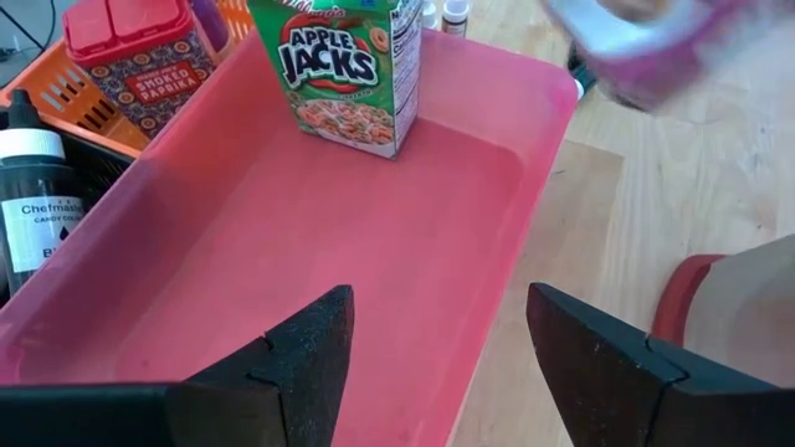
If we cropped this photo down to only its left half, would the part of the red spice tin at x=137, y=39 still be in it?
yes

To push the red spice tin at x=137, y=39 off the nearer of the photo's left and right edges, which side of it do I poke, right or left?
right

